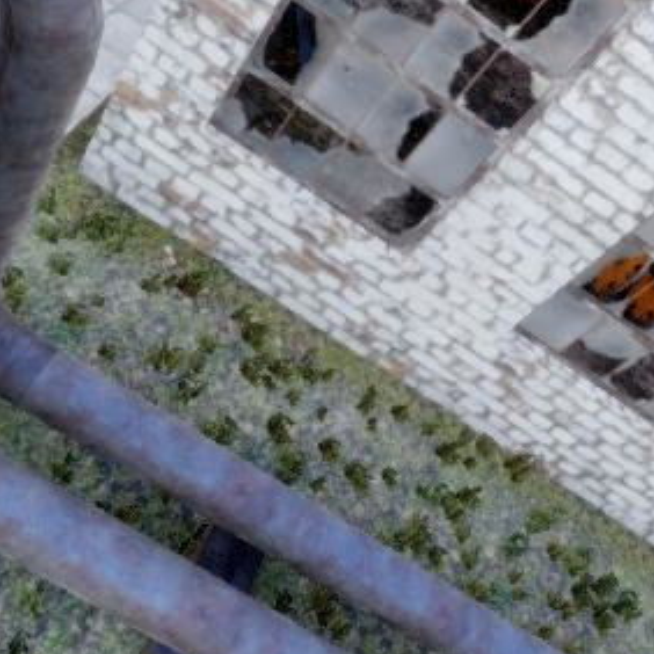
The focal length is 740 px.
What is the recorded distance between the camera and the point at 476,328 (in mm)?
9534

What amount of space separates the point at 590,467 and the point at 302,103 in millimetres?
6501

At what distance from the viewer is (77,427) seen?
278 inches

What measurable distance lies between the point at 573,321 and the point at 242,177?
22.1 feet

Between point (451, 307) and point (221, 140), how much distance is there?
11.5 feet

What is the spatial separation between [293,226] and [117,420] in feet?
10.8

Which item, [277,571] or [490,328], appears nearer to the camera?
[277,571]

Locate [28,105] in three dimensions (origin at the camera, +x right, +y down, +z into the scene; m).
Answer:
(-1.84, -1.40, 4.63)

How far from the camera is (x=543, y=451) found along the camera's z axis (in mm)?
10789

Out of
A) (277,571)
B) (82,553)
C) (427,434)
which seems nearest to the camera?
(82,553)

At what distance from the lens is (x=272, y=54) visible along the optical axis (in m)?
12.4

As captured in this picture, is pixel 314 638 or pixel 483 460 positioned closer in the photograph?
pixel 314 638

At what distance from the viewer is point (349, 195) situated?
11.7 m

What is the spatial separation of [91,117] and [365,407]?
5.45 metres

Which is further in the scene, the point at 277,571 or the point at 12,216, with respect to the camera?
the point at 277,571

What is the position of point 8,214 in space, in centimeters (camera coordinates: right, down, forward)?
(-227, -86, 553)

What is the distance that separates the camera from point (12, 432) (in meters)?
7.93

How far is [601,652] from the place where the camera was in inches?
397

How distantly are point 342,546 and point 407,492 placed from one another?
244cm

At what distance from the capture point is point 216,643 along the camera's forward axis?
6.69 meters

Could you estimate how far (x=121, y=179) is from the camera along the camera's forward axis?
31.5 feet

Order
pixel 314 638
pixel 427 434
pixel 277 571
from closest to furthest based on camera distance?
pixel 314 638
pixel 277 571
pixel 427 434

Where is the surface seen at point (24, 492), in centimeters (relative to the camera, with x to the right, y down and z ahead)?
(-230, 118, 644)
